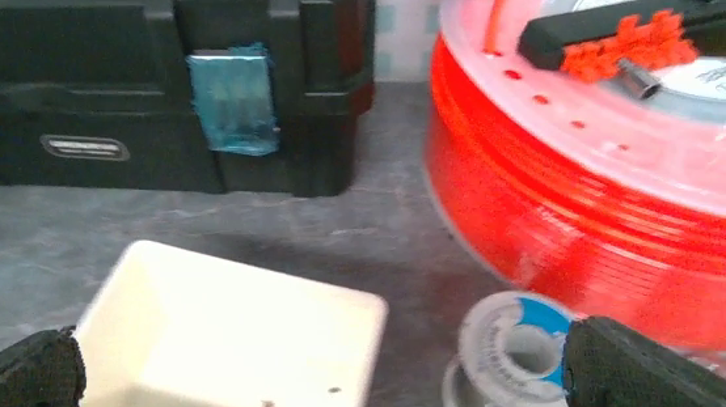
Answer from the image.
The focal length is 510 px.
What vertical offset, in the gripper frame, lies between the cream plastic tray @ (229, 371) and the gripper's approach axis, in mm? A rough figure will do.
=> down: 165
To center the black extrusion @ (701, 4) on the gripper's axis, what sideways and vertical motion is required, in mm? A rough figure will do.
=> right: 235 / up: 28
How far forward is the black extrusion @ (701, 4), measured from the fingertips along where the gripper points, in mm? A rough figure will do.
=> 251
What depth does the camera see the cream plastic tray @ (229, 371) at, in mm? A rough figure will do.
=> 298
